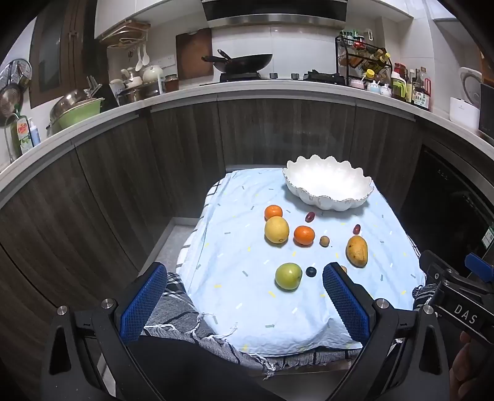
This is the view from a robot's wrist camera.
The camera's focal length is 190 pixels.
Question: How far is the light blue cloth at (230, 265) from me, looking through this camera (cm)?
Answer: Roughly 36.9 cm from the viewpoint.

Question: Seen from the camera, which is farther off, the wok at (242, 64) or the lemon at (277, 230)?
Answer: The wok is further.

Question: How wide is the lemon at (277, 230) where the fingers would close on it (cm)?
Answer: Around 5.2 cm, I'd say.

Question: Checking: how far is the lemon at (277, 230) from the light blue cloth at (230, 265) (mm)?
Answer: 118 mm

